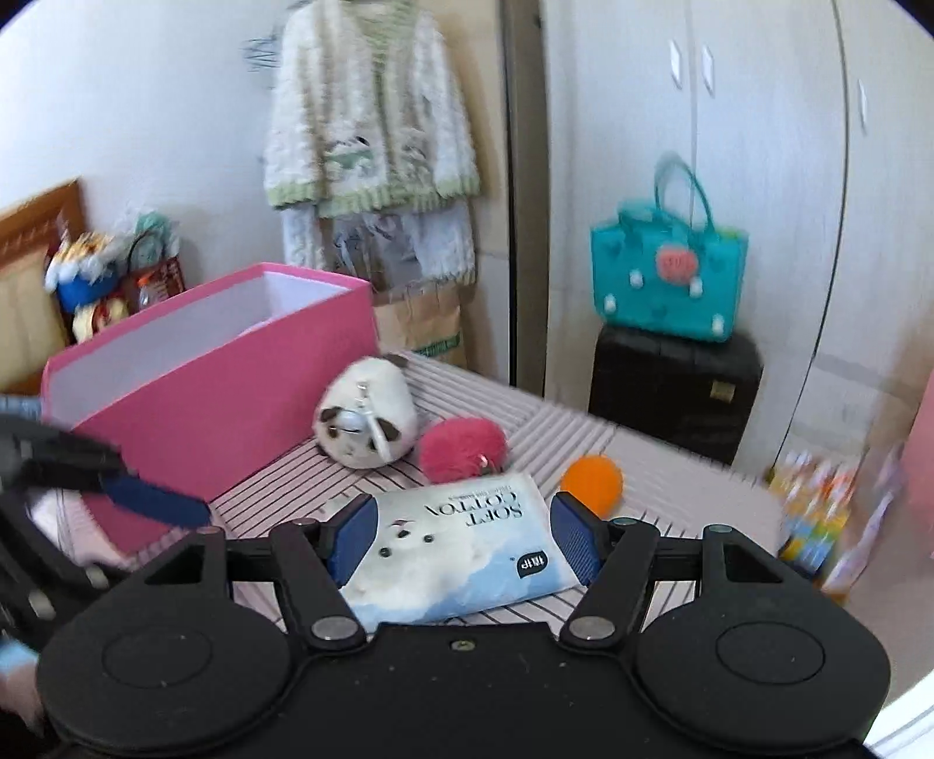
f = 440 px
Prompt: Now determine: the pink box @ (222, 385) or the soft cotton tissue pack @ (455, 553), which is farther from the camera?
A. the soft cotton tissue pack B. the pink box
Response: B

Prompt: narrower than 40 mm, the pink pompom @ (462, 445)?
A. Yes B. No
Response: B

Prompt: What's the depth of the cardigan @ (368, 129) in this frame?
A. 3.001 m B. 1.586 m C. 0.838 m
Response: C

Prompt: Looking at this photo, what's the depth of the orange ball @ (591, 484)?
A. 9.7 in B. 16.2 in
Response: A

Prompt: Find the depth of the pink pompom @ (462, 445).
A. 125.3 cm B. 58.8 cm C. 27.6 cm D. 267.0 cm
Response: C

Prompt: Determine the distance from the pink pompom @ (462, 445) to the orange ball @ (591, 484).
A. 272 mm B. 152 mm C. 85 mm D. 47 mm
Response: C

